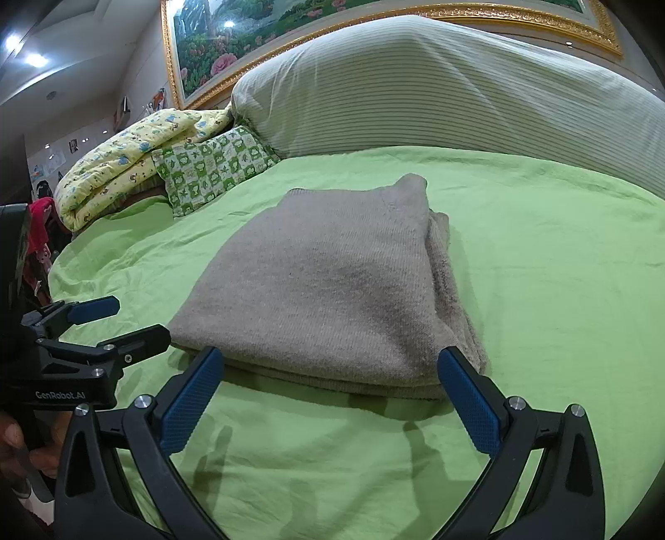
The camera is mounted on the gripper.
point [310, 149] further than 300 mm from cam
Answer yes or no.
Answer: yes
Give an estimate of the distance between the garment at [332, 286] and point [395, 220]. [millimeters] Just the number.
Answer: 88
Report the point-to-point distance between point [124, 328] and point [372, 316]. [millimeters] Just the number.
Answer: 295
